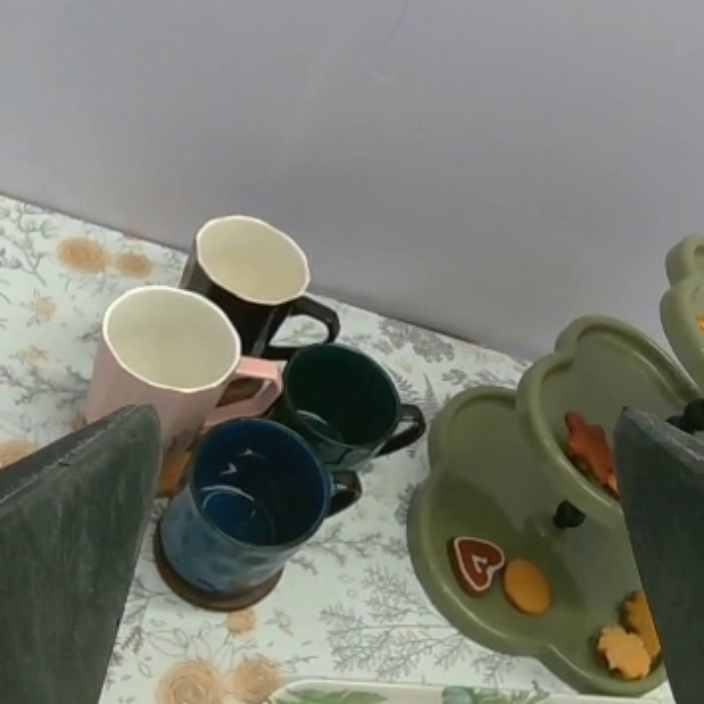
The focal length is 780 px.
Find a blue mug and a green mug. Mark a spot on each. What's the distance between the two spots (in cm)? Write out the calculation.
Blue mug: pixel (258, 494), depth: about 53.0 cm
Green mug: pixel (342, 405), depth: about 59.9 cm
Gap across the image: about 7.6 cm
Depth gap = 59.9 - 53.0 = 6.9 cm
Total distance = sqrt(gap across the image^2 + depth gap^2) = sqrt(7.6^2 + 6.9^2) = 10.3 cm
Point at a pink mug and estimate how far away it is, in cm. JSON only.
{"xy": [169, 357], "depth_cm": 50.9}
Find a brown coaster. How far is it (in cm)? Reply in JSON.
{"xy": [215, 603], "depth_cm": 49.4}
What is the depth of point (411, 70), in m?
0.565
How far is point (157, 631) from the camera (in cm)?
47.4
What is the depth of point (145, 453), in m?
0.142
